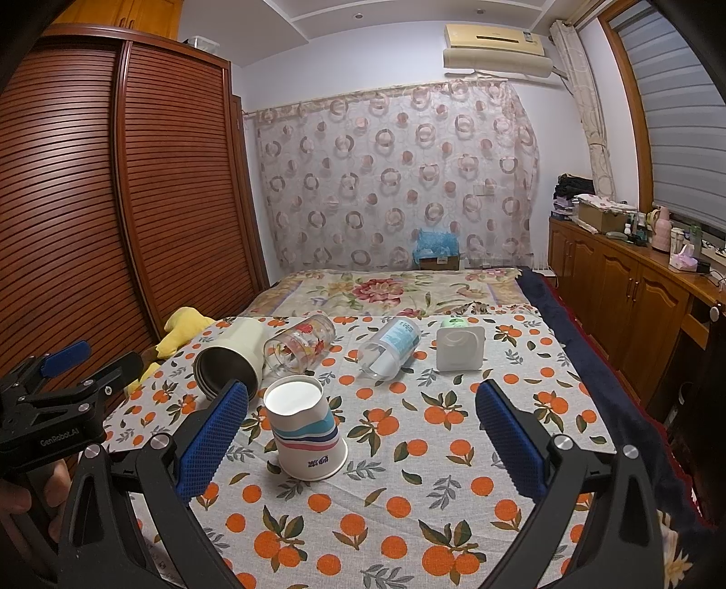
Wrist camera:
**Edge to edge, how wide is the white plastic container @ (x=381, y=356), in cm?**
5 cm.

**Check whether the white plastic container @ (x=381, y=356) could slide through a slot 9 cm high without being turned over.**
Yes.

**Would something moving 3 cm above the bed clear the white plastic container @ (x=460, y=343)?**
No.

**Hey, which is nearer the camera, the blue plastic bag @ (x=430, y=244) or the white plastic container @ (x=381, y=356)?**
The white plastic container.

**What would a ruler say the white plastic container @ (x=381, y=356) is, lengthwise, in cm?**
9 cm.

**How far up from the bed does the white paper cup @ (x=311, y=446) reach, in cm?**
8 cm.

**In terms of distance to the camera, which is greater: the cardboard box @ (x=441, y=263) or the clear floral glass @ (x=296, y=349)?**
The cardboard box.

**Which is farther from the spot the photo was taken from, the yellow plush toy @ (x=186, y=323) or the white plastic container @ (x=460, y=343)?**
The yellow plush toy.

